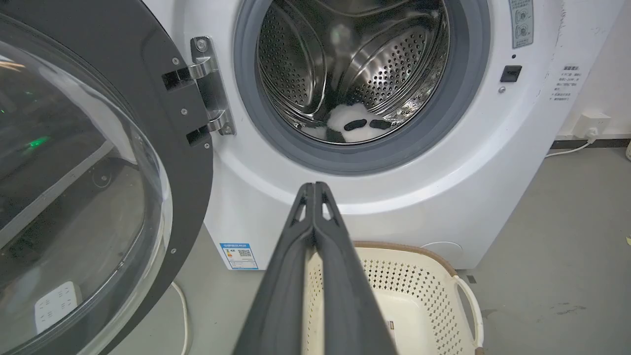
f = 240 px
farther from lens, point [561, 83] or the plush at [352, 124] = The plush at [352, 124].
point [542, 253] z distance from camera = 60.4 centimetres.
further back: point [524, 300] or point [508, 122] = Point [524, 300].
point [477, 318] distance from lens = 35.5 centimetres.
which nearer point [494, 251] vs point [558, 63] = Point [558, 63].
